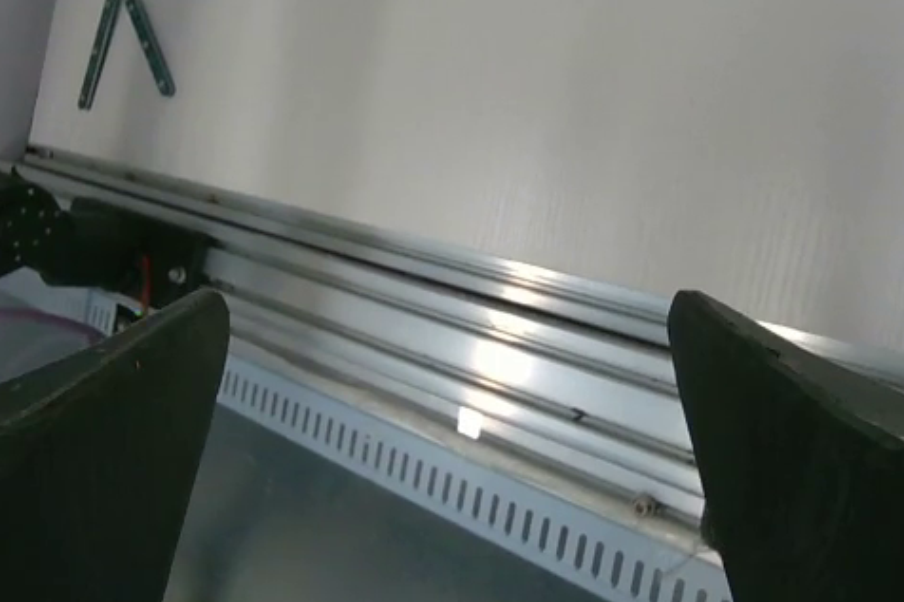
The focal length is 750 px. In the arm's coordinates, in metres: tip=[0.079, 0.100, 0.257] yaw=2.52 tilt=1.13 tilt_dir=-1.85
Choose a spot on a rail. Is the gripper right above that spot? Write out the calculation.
Rail: pixel (485, 285)
Spot straight below the gripper: (747, 304)
Gap right in the image ≈ -0.150 m
Gap up in the image ≈ 0.010 m
Image right, in the arm's axes = (cos(yaw), sin(yaw)) = (cos(2.52), sin(2.52)) = (-0.813, 0.582)
Image up, in the arm's axes = (-sin(yaw), cos(yaw)) = (-0.582, -0.813)
Move = gap right × image right + gap up × image up = -0.150 × (-0.813, 0.582) + 0.010 × (-0.582, -0.813) = (0.116, -0.095) m
Target = tip + move = (0.079, 0.100) + (0.116, -0.095) = (0.195, 0.005) m
Distance to move = √(0.116² + (-0.095)²) = 0.150 m
Lined up (within 0.02 m)? 0.150 ≥ 0.02, so no
